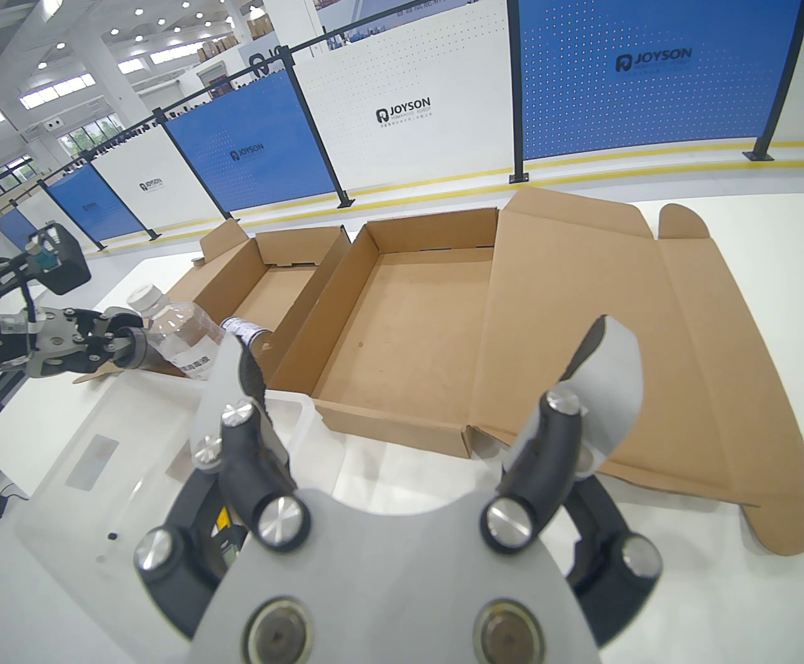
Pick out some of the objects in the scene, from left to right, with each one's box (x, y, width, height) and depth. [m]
clear plastic bin: [16, 371, 328, 293]; 0.340 m
open cardboard box: [168, 219, 182, 163]; 0.579 m
open cardboard box: [271, 187, 533, 368]; 0.387 m

